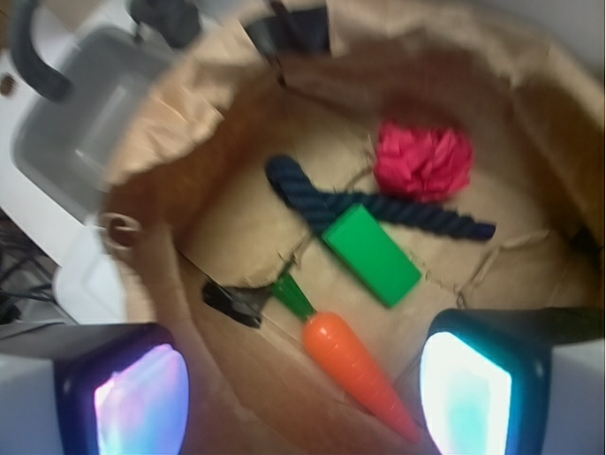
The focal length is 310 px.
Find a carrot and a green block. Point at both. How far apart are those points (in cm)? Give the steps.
Carrot: at (355, 365), depth ~ 18.0 cm
Green block: at (370, 254), depth ~ 18.2 cm
Offset in the image plane ~ 6.5 cm
Depth offset = 18.2 - 18.0 = 0.2 cm
Distance = sqrt(offset in the image plane**2 + depth offset**2) = sqrt(6.5**2 + 0.2**2) = 6.5 cm
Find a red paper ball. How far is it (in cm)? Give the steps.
Position in the image: (422, 159)
Edge pixels: (376, 158), (470, 169)
Size in pixels = sqrt((470 - 376)**2 + (169 - 158)**2) = 95 px
Real size ~ 5.7 cm
Distance from the camera = focal length * real size / size in pixels = 310 * 5.7 / 95 = 18.6 cm
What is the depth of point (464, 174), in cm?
18.1
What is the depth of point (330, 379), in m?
0.200
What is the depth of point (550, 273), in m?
0.184
